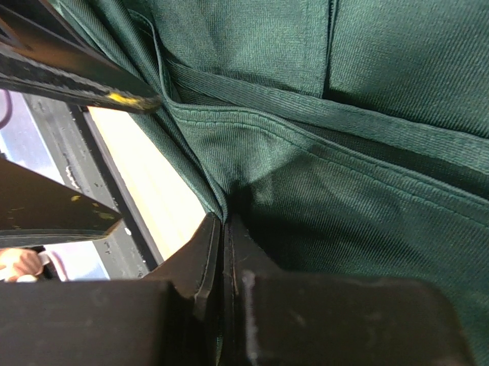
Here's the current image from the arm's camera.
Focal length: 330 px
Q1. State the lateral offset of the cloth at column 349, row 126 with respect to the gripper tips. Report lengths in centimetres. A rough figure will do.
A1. Right 4 centimeters

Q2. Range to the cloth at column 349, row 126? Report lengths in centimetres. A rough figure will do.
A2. 10 centimeters

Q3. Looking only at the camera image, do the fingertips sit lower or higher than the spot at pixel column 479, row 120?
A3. Lower

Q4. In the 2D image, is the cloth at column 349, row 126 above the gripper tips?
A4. Yes

